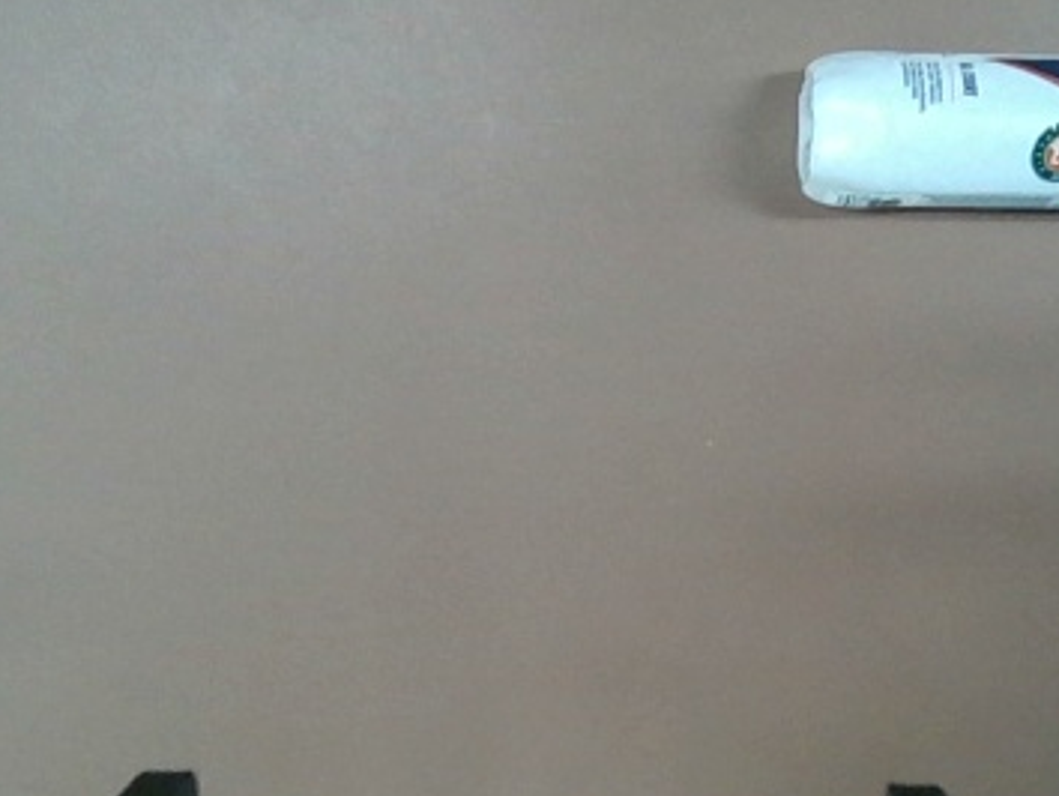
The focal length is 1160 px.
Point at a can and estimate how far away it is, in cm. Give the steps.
Location: (1033, 133)
Edge pixels: (1035, 207), (1037, 58)
Size in the image = √((1037 − 1035)² + (207 − 58)²) = 149 px
Real size ≈ 7.0 cm
Distance from the camera = focal length × real size / size in the image = 1160 × 7.0 / 149 = 54.5 cm
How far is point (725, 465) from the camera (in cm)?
64.9
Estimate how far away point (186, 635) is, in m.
0.681
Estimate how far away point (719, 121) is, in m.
0.613
